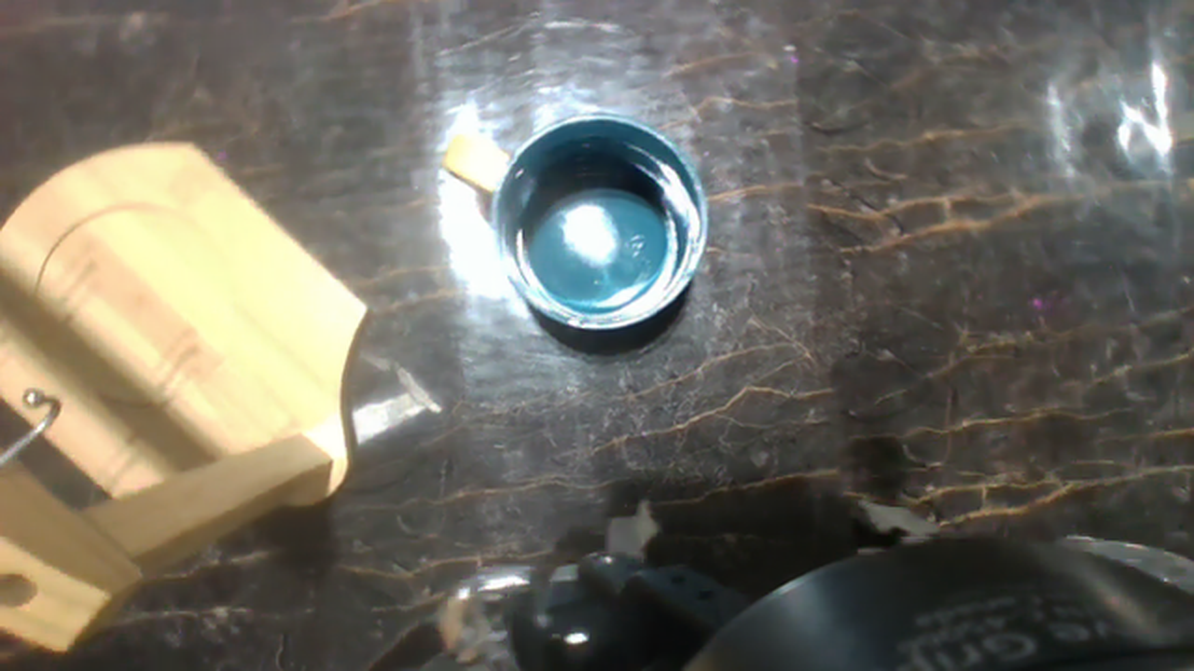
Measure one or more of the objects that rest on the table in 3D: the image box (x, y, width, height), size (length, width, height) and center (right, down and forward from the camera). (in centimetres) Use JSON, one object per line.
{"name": "teal mug", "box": [444, 114, 263, 216], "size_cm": [9.6, 8.4, 9.4], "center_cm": [-0.5, -4.5, 37.6]}

